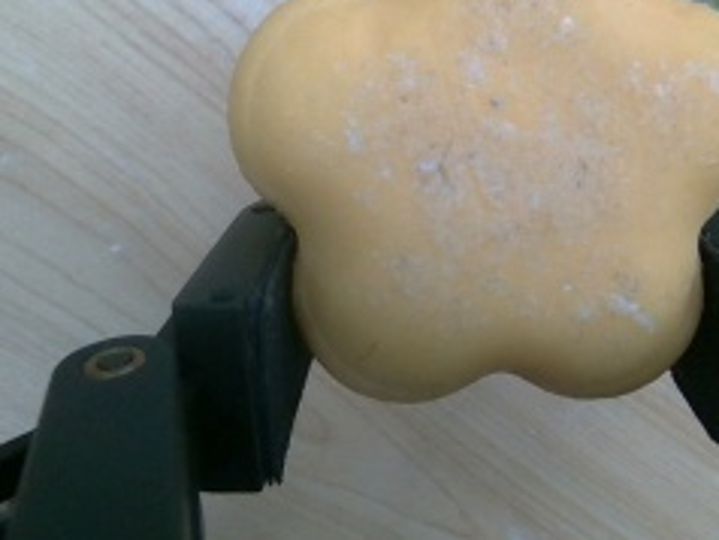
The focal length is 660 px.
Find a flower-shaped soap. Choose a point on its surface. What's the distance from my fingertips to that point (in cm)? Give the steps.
Where the fingertips would meet: pixel (497, 270), depth ≈ 11.2 cm
Flower-shaped soap: pixel (496, 110), depth ≈ 7.5 cm
Ahead = object depth - fingertip depth = 7.5 - 11.2 = -3.7 cm
Right of the fingertips ≈ -0.3 cm
Down from the fingertips ≈ -2.1 cm
Distance = √(ahead² + right² + down²) = √((-3.7)² + (-0.3)² + (-2.1)²) = 4.3 cm
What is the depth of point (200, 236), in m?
0.154
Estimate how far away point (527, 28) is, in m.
0.074
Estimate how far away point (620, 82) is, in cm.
7.5
